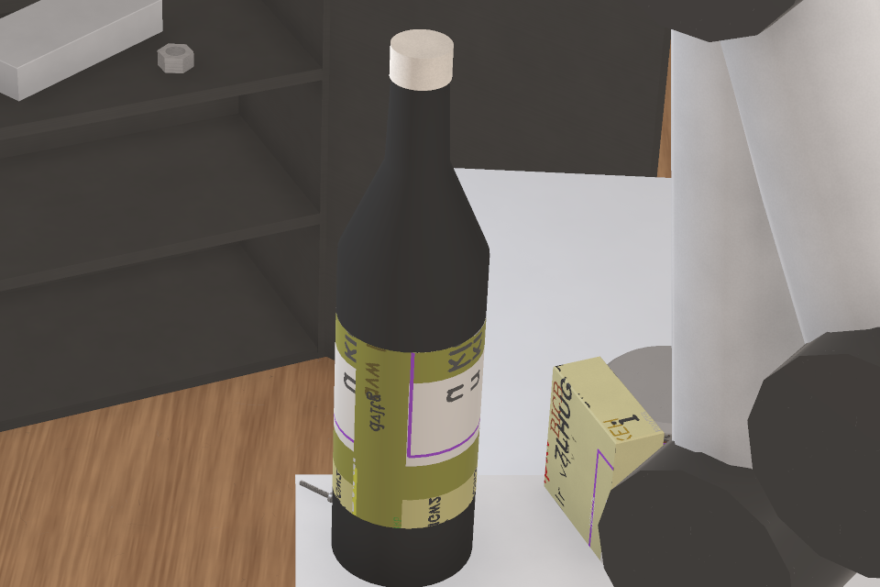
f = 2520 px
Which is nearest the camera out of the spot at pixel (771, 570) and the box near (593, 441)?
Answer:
The nearer one is the spot at pixel (771, 570).
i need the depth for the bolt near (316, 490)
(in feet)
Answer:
Close to 4.5ft.
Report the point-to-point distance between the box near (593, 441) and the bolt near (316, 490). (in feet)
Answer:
They're about 0.5ft apart.
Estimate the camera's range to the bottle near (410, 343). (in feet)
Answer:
4.1ft.
